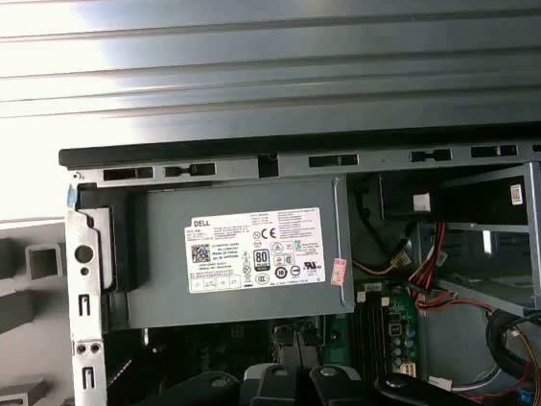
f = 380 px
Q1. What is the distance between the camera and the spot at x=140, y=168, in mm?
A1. ~205 mm

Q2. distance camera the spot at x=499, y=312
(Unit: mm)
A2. ~301 mm

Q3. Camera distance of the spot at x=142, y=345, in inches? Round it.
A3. ~11 in

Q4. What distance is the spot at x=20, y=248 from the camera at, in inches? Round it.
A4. ~14 in

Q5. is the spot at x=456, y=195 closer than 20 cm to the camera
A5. no

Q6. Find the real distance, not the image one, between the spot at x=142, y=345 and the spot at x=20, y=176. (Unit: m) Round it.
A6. ~0.21 m

